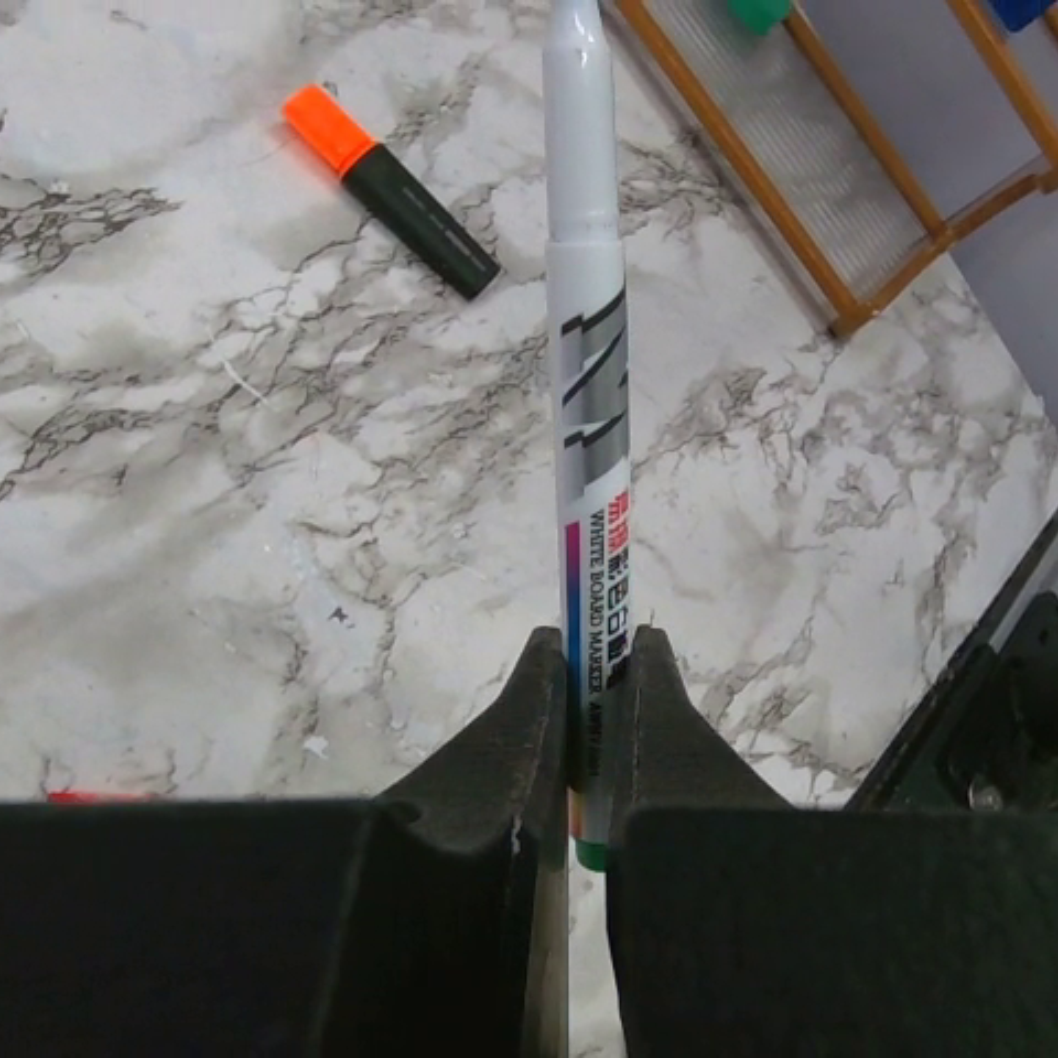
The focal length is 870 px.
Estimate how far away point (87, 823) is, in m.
0.03
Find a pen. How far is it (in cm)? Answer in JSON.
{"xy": [587, 325], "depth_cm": 10.5}
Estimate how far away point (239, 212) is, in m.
0.34
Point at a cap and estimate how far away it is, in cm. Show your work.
Pixel: (318, 120)
Edges: (294, 95), (358, 159)
Apparent size = sqrt((358 - 294)^2 + (159 - 95)^2) = 91 px
Real size: about 3.6 cm
Depth = focal length * real size / apparent size = 870 * 3.6 / 91 = 34.4 cm
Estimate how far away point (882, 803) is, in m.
0.45
